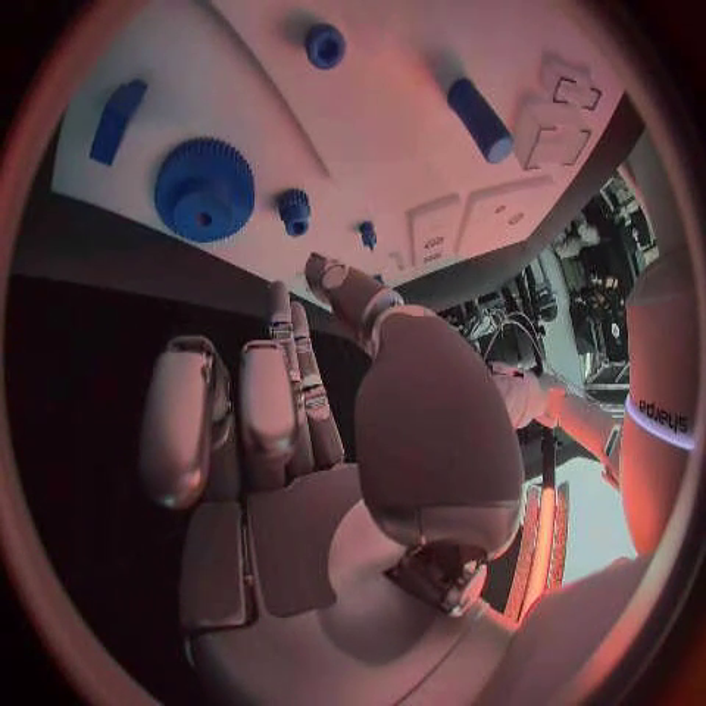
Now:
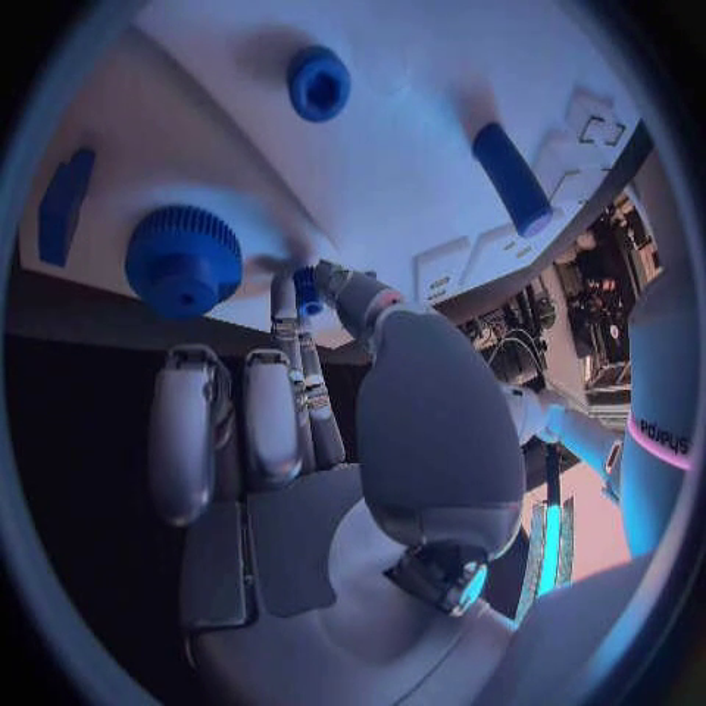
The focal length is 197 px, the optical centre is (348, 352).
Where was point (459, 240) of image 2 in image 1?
[450, 196]
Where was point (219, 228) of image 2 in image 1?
[239, 160]
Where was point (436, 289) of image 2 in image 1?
[431, 249]
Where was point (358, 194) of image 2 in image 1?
[355, 138]
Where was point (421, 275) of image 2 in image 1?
[416, 229]
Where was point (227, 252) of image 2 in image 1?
[243, 182]
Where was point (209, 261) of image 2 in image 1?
[228, 186]
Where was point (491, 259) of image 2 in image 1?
[484, 222]
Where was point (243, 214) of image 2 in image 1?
[259, 150]
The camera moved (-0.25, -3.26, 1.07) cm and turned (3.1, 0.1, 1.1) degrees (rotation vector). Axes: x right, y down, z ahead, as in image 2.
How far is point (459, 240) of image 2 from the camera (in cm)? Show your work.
In image 1: (450, 196)
Lens distortion: too large to triangulate
Estimated depth ≈ 14.1 cm
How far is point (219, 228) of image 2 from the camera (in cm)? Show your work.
In image 1: (239, 160)
Lens distortion: too large to triangulate
Estimated depth ≈ 7.0 cm
